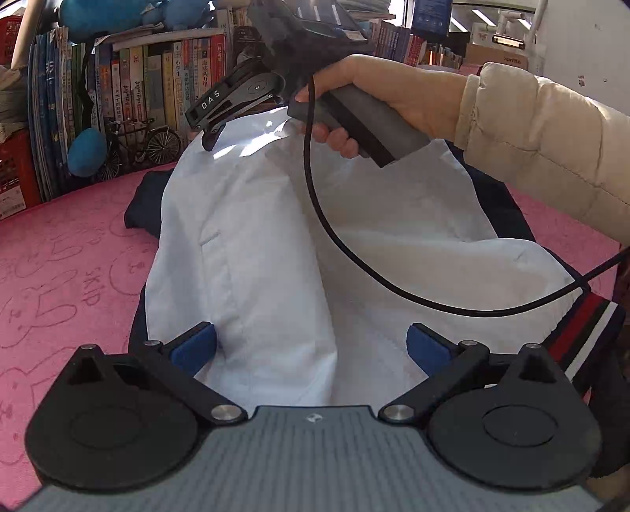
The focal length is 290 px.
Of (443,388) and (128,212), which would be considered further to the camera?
(128,212)

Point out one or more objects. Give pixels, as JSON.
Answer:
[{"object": "pink counter", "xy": [59, 256]}]

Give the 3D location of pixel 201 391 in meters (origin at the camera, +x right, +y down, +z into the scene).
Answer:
(-0.030, 0.036, 0.068)

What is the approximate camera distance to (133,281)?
0.211 metres

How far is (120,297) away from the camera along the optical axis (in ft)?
0.636

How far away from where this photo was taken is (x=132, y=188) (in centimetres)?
36.8

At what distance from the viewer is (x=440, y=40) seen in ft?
1.903

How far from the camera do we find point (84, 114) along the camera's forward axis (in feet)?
1.033

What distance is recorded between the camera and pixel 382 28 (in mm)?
535

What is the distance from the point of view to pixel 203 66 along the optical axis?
0.418 m

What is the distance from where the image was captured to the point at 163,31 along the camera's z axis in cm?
34.7

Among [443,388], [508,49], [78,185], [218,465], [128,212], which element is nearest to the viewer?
[218,465]

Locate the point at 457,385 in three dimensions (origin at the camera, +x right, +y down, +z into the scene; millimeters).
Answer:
(40, 37, 69)

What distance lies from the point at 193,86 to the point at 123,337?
1.494 feet

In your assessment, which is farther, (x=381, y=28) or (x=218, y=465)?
(x=381, y=28)

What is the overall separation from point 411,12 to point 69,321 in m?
0.929

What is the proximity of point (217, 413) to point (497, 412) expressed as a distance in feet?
0.216

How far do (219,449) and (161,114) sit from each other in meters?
0.554
